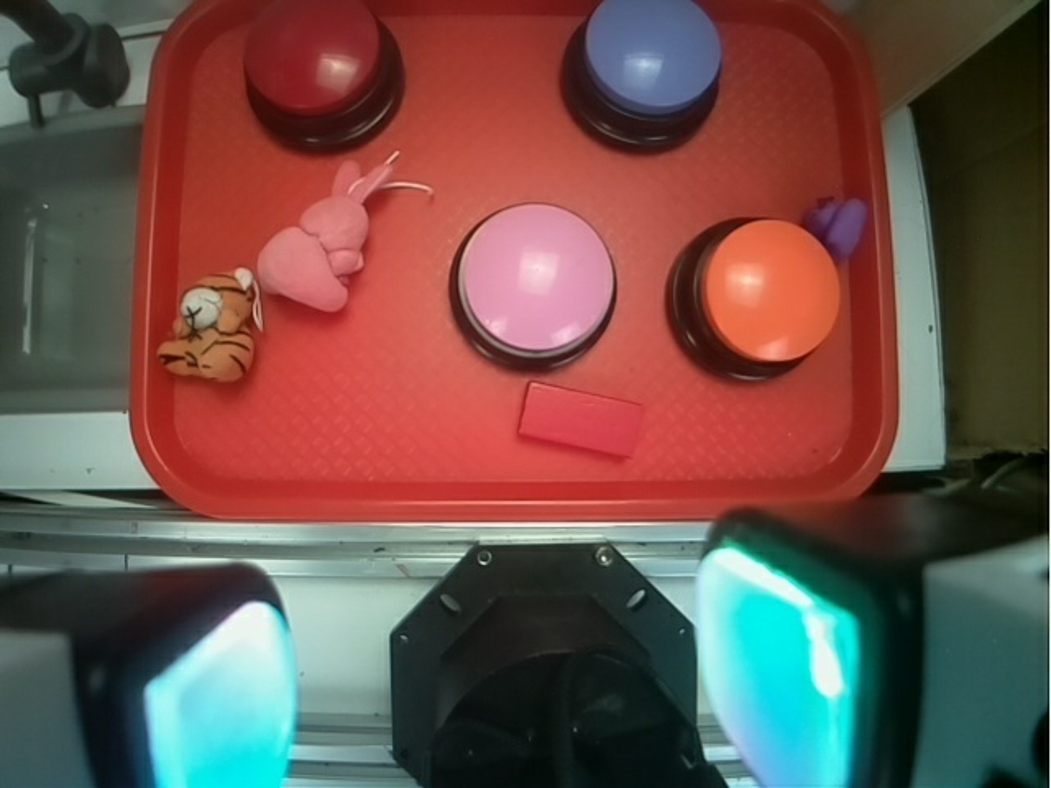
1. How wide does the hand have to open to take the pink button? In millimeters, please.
77
